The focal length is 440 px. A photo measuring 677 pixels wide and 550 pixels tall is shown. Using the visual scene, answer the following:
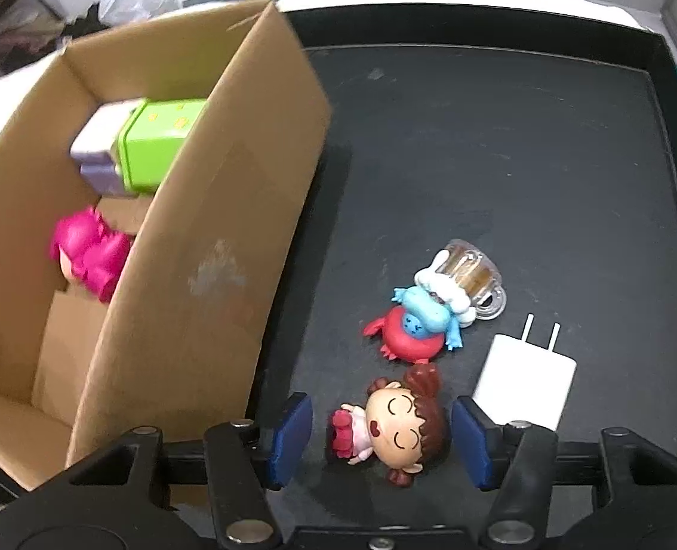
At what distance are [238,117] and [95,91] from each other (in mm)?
161

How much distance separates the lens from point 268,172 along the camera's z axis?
0.177 m

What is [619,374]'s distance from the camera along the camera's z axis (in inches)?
6.67

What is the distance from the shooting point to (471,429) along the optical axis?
0.101 m

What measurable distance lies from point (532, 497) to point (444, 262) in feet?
0.455

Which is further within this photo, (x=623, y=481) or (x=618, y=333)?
(x=618, y=333)

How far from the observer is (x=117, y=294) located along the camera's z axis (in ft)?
0.376

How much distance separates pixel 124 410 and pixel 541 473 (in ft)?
0.350

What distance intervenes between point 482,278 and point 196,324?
0.389 feet

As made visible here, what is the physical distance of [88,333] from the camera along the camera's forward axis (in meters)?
0.221

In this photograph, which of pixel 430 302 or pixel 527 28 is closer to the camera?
pixel 430 302

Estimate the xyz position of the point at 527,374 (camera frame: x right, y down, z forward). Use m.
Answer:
(0.075, 0.040, 0.163)

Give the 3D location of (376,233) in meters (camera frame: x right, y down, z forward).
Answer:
(0.019, -0.021, 0.225)

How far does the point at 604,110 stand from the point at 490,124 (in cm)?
7.7

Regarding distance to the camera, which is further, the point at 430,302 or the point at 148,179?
the point at 148,179

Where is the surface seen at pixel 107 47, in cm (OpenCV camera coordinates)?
(-13.5, -13.0, 20.6)

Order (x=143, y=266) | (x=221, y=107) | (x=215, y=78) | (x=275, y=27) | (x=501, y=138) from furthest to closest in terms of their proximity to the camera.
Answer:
(x=501, y=138), (x=215, y=78), (x=275, y=27), (x=221, y=107), (x=143, y=266)

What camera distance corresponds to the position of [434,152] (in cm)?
23.8

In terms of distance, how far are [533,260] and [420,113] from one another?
11.4cm

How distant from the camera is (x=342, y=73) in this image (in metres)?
0.282

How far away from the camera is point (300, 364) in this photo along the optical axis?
0.673 ft

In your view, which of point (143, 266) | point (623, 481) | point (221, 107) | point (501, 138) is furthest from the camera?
point (501, 138)

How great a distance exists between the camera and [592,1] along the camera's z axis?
3.262 feet
